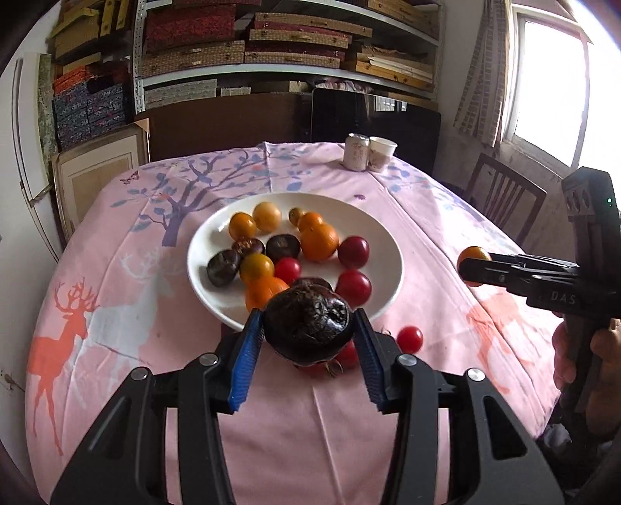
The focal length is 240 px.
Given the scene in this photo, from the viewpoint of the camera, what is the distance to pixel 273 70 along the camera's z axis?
37.79 inches

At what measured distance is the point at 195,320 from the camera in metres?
0.23

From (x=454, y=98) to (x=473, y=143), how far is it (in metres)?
0.36

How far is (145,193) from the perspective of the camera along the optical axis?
0.42 meters

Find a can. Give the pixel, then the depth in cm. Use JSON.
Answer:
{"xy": [356, 152], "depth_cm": 54.7}

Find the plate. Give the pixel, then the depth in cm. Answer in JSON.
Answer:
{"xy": [388, 237], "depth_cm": 30.6}

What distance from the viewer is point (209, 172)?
51.1 cm

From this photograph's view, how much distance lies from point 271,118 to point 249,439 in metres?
1.30

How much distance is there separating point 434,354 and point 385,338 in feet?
0.58

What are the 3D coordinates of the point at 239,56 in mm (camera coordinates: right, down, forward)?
(-336, -991, 844)

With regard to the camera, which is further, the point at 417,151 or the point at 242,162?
the point at 417,151

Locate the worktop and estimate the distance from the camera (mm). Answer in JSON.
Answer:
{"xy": [294, 427], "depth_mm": 156}

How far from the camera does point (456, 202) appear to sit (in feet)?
1.59

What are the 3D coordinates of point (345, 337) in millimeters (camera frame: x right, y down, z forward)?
(17, 37, 102)

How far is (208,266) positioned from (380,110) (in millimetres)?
1370

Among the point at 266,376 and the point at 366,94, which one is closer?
the point at 266,376

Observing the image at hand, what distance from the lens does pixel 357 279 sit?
0.758 ft

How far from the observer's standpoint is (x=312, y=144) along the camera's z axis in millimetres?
713

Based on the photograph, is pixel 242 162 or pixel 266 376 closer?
pixel 266 376

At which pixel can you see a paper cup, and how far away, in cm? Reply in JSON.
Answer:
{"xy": [380, 154], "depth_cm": 55.2}

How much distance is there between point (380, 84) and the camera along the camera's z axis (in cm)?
117.1

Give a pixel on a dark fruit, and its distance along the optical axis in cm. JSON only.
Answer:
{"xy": [308, 324], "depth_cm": 9.9}
